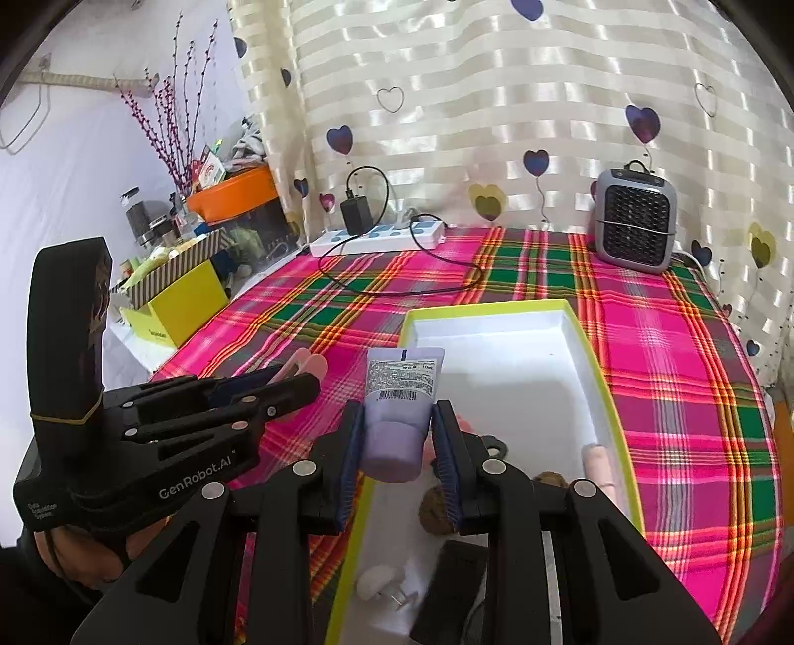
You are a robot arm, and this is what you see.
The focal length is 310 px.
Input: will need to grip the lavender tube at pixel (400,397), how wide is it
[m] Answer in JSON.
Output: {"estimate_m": 0.025}
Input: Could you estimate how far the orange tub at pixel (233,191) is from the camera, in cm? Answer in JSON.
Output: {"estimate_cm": 48.2}
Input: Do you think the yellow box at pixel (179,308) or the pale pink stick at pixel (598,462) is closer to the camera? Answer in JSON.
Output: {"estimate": "pale pink stick"}
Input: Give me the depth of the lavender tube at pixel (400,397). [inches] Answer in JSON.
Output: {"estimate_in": 4.6}
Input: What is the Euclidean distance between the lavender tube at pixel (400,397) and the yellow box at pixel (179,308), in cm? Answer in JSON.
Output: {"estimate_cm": 47.3}
